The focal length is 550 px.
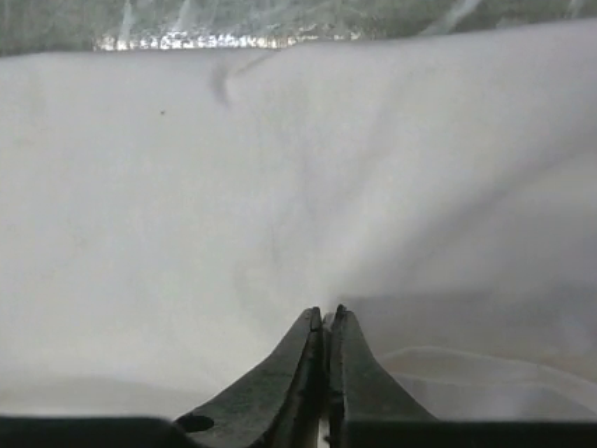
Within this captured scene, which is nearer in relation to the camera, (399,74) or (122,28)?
(399,74)

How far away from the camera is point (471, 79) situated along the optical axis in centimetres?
13.7

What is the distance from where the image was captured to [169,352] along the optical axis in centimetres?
18.1

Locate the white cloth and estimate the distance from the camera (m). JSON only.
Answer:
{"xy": [450, 163], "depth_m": 0.142}

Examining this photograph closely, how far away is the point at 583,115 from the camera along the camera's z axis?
13.2 cm

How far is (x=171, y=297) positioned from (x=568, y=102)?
0.416ft

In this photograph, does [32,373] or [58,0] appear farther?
[32,373]

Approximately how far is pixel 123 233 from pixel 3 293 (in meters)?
0.057

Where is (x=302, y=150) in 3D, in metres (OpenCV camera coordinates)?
(0.001, -0.020, 0.152)

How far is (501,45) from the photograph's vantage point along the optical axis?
133 mm

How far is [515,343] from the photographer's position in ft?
0.495

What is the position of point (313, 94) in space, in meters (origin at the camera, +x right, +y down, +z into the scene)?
(0.004, -0.034, 0.148)

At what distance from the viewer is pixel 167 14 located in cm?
16.0

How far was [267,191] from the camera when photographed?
15.8cm

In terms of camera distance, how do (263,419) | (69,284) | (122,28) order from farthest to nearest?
(69,284)
(122,28)
(263,419)

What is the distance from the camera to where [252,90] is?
0.153 m

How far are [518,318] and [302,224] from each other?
2.61 inches
